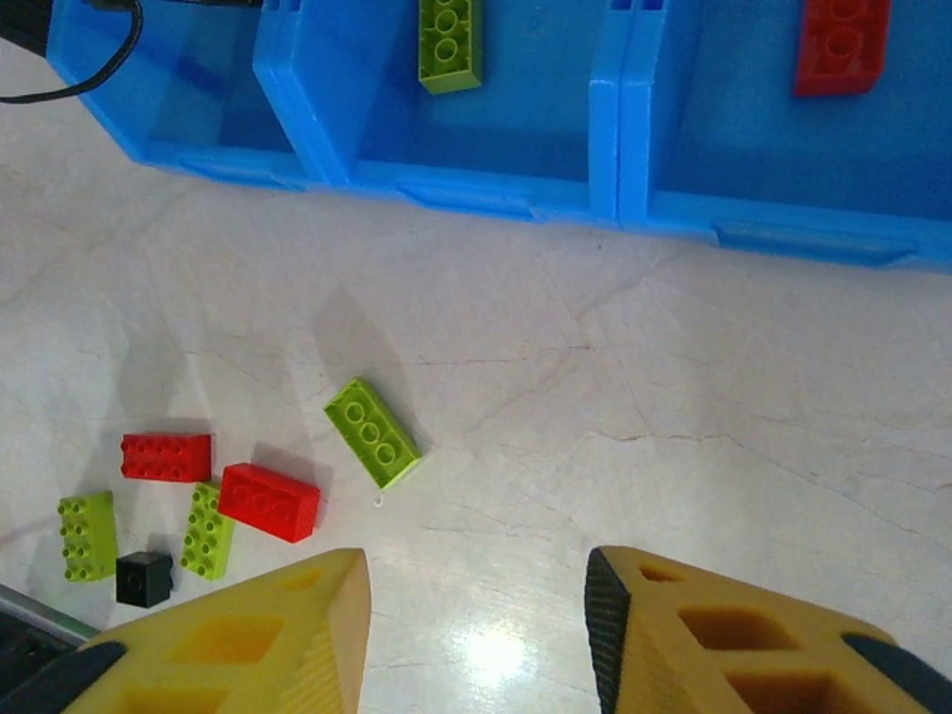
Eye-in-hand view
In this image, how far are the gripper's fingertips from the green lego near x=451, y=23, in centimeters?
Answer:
about 32.6cm
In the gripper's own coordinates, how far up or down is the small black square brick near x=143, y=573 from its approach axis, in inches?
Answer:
down 9.4in
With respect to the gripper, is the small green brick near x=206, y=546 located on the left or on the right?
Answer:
left
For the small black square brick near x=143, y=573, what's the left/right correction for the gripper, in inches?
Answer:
left 9.0in
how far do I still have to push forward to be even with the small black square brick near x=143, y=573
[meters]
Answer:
about 0.227m
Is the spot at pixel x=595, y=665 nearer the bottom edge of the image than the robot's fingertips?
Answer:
yes
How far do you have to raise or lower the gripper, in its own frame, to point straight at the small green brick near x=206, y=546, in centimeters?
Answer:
down 22.0cm
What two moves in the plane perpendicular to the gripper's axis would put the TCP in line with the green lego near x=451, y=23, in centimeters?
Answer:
left 1.3cm and up 9.8cm
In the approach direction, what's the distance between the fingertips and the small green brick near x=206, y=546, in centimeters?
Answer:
about 23.3cm
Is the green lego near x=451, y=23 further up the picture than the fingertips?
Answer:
yes
